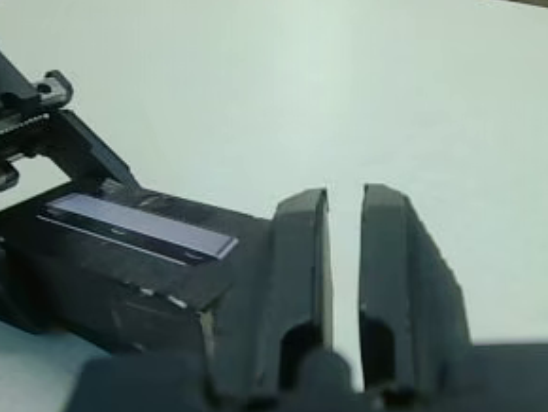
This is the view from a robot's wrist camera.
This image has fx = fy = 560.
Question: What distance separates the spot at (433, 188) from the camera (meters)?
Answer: approx. 0.302 m

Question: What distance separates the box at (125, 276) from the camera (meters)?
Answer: approx. 0.188 m

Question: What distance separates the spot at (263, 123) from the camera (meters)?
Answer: approx. 0.369 m

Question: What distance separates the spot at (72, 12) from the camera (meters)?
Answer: approx. 0.563 m

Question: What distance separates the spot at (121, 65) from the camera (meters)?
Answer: approx. 0.453 m

